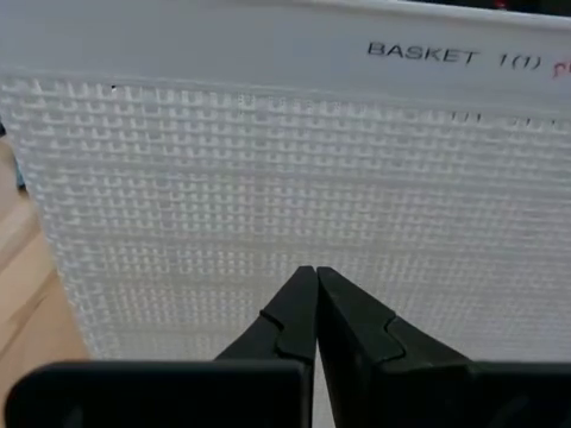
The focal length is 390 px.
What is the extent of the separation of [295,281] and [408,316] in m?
0.068

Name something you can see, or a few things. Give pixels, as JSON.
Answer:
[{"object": "mesh wall", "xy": [190, 178]}]

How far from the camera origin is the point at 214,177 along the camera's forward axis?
107 millimetres

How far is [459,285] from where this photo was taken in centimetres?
13.6

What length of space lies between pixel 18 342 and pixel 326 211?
0.260m

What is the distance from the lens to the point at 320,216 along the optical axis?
0.380 feet

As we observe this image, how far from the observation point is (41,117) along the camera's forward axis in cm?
9.4

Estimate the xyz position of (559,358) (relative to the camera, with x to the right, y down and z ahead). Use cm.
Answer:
(11.3, 6.0, 16.0)

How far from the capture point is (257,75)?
0.303 feet

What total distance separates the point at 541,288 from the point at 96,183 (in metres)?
0.152

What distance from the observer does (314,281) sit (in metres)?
0.093

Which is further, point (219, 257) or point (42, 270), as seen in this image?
point (42, 270)

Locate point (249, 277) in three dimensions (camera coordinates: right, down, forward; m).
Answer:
(-0.012, 0.021, 0.128)

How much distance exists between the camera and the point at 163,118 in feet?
0.316

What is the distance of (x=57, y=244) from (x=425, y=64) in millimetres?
115

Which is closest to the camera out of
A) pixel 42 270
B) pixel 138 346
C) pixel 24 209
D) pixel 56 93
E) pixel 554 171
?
pixel 56 93

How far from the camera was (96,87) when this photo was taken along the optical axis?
0.300ft

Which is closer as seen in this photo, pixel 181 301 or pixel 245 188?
pixel 245 188
